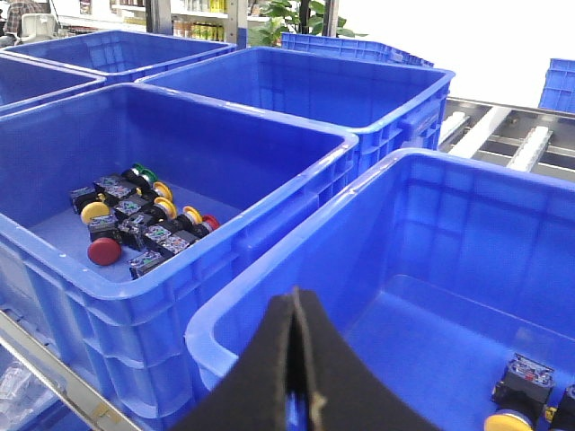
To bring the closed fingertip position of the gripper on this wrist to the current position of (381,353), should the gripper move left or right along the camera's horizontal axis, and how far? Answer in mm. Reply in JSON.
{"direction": "right", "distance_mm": 92}

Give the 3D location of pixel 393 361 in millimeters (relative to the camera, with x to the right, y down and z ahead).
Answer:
(105, 150, 428)

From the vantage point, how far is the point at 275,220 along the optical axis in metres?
0.395

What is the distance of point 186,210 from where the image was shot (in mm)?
600

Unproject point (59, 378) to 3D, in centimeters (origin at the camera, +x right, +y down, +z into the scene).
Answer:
(-22.2, 17.1, 44.1)

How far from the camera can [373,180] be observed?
0.410 meters

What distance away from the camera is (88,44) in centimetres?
107.4

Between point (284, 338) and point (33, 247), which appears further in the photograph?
point (33, 247)

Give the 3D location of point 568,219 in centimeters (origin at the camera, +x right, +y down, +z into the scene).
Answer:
(25.0, 1.3, 39.4)

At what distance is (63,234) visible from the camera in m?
0.614

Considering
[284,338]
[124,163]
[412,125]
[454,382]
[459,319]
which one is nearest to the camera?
[284,338]

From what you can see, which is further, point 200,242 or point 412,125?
point 412,125

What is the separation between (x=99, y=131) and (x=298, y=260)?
48.4cm

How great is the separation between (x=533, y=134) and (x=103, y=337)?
3.099 feet

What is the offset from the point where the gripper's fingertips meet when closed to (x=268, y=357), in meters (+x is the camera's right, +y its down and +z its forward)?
(-0.006, -0.004, -0.035)

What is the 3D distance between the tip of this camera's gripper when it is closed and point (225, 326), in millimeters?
163

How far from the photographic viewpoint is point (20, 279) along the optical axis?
384 mm

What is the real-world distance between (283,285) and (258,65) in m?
0.693

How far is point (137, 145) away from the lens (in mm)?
721

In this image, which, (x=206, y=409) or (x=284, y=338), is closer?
(x=206, y=409)

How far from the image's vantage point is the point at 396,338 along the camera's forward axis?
450mm

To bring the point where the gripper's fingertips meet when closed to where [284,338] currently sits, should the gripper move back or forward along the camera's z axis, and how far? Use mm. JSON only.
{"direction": "back", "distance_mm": 28}

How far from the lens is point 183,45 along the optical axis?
3.312ft

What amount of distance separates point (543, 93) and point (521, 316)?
1.072 m

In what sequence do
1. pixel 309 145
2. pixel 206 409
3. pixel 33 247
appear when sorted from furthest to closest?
pixel 309 145 → pixel 33 247 → pixel 206 409

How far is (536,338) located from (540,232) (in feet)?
0.370

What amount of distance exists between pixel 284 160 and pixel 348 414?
50.2 centimetres
